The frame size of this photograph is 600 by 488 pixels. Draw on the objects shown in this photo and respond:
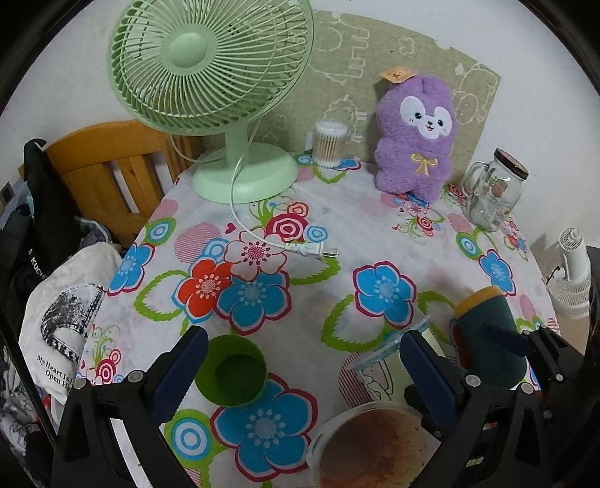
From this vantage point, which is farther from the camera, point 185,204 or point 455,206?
point 455,206

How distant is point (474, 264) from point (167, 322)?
400 mm

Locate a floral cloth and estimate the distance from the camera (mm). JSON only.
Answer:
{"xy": [359, 225], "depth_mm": 298}

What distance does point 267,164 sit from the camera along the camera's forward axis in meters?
0.339

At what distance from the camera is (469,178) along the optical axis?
12.97 inches

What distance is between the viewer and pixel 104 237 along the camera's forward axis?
1.816ft

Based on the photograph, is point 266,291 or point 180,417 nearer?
point 180,417

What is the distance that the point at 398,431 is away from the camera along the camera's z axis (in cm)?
9.9

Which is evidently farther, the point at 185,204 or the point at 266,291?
the point at 185,204

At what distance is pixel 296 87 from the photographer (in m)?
0.313

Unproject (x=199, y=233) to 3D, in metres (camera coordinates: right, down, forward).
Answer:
(-0.130, -0.037, 0.270)

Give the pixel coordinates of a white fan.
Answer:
(572,270)

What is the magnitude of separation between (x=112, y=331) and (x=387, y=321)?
0.970 feet

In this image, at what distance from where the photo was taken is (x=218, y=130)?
0.221 metres

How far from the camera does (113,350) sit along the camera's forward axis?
0.549ft

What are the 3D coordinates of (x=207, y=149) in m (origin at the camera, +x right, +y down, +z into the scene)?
(-0.195, -0.233, 0.408)

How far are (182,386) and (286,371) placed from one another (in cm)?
11.8

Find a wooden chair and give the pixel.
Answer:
(109, 165)

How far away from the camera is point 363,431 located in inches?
3.98

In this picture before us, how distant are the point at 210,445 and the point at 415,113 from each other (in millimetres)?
462

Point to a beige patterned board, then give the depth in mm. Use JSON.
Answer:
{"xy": [348, 67], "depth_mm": 274}
